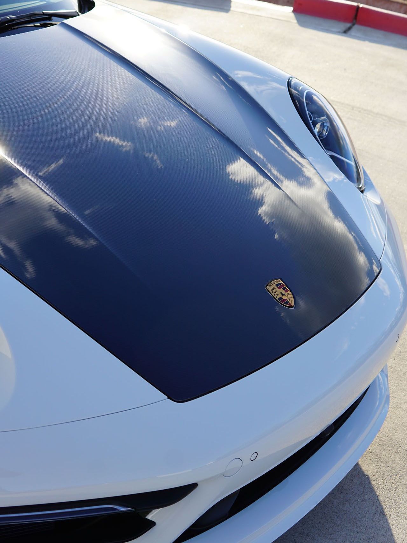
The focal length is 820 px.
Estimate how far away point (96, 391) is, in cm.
149.3
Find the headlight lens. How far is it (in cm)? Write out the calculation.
Position in the image: (327, 129)
Edge pixels: (292, 77), (363, 189)
Size in the image = sqrt((363 - 292)^2 + (189 - 77)^2) = 133 px
Actual size: about 34.0 cm
Distance = focal length * actual size / size in the image = 820 * 34.0 / 133 = 209.6 cm
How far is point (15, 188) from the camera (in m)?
1.70
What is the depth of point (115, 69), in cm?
203.6
